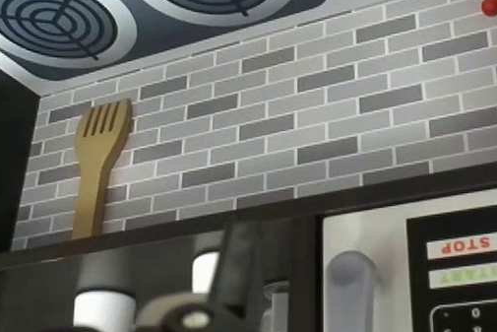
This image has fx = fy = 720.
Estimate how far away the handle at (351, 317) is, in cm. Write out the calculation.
Physical span ≈ 1.8 cm
Edge pixels: (324, 317), (373, 317)
Apparent span = 373 - 324 = 49 px
Distance = focal length * physical span / apparent span = 720 * 1.8 / 49 = 26.4 cm
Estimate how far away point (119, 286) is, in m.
0.401
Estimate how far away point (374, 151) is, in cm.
45.6
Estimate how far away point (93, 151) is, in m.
0.553
